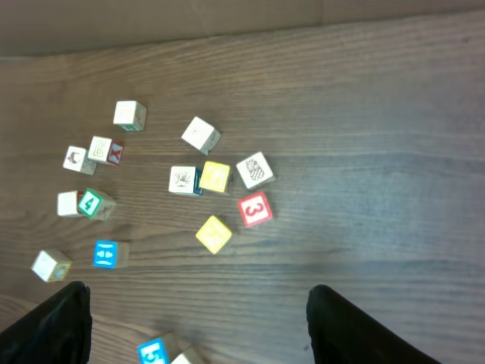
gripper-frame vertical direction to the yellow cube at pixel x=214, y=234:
down
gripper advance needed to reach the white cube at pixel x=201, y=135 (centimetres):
29.3
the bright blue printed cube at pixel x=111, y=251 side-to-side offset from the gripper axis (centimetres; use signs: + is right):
-11.4
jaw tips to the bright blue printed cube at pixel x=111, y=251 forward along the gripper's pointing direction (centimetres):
24.6
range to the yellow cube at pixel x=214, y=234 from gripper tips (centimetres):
25.5
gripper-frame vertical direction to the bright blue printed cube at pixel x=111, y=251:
down
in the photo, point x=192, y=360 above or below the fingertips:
below
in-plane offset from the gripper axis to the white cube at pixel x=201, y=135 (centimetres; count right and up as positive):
[-0.7, -3.9]
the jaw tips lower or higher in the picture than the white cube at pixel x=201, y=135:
lower
